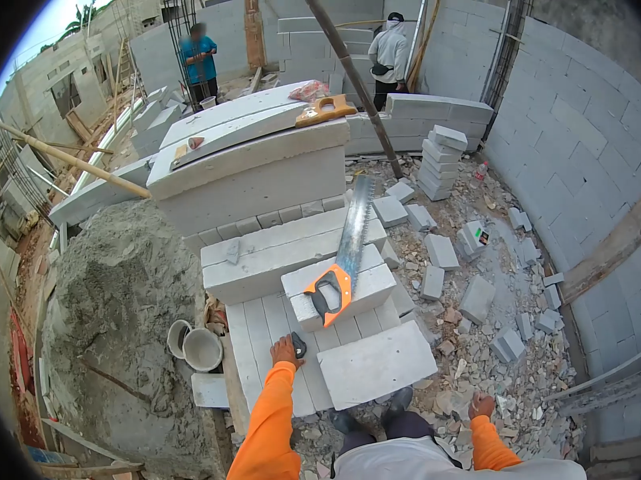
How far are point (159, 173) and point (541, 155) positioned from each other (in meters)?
2.572

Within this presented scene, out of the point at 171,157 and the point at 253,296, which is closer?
the point at 171,157

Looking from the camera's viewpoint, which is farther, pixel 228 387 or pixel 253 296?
pixel 228 387

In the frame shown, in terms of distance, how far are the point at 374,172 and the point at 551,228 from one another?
5.779ft

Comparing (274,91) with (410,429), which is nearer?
(410,429)

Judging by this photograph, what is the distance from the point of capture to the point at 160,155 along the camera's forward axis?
63.3cm

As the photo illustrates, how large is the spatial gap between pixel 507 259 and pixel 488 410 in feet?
5.364

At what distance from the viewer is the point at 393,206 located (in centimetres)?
175.0

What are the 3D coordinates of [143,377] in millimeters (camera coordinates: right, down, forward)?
(-1356, 1004, 1264)

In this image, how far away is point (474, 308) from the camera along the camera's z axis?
1.333 meters

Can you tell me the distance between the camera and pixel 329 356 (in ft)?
2.263

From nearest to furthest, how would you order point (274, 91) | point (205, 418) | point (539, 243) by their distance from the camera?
1. point (274, 91)
2. point (205, 418)
3. point (539, 243)

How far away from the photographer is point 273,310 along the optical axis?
0.848 meters

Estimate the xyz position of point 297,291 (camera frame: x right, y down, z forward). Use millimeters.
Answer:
(-63, 140, 662)

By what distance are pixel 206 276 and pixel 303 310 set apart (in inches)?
12.75

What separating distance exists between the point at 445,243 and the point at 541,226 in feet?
3.724

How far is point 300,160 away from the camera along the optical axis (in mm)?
672

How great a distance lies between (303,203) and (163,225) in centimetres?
154.8

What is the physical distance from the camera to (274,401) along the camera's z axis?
42.3cm

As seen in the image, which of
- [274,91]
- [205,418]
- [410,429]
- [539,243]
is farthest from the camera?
[539,243]

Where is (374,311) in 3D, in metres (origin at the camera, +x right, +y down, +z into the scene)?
(0.190, 0.255, 0.837)

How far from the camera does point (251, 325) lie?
82.2cm

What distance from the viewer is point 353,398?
61.9 cm
